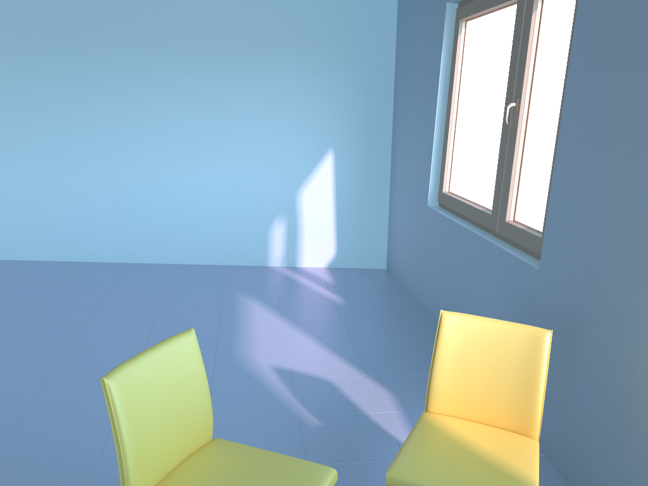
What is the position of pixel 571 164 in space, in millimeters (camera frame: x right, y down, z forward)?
(929, -296, 2110)

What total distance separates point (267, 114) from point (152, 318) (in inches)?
75.8

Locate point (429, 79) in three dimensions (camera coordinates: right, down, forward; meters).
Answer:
(0.71, -1.09, 3.73)

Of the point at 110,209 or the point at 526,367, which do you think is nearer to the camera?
the point at 526,367

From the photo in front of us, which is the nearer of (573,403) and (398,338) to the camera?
(573,403)

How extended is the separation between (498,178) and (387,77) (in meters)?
2.09

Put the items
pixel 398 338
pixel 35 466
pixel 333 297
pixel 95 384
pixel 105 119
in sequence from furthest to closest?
pixel 105 119 → pixel 333 297 → pixel 398 338 → pixel 95 384 → pixel 35 466

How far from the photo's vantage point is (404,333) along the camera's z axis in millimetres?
3427

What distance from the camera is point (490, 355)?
1.76m

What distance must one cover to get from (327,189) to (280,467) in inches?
130

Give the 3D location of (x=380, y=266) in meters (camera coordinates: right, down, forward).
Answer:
(0.48, 0.20, 4.78)

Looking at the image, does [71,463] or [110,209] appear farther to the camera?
[110,209]

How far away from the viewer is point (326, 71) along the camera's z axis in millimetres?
4534

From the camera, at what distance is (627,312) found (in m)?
1.79

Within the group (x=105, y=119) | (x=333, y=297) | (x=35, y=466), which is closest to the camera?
(x=35, y=466)

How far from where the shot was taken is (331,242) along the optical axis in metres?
4.69

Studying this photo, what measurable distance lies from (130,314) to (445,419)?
7.70 feet

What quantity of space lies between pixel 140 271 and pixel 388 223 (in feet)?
6.71

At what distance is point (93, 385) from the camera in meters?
2.64

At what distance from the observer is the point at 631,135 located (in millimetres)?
1782

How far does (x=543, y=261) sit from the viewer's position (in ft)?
7.51

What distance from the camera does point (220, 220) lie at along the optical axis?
180 inches

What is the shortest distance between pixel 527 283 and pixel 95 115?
3451 mm
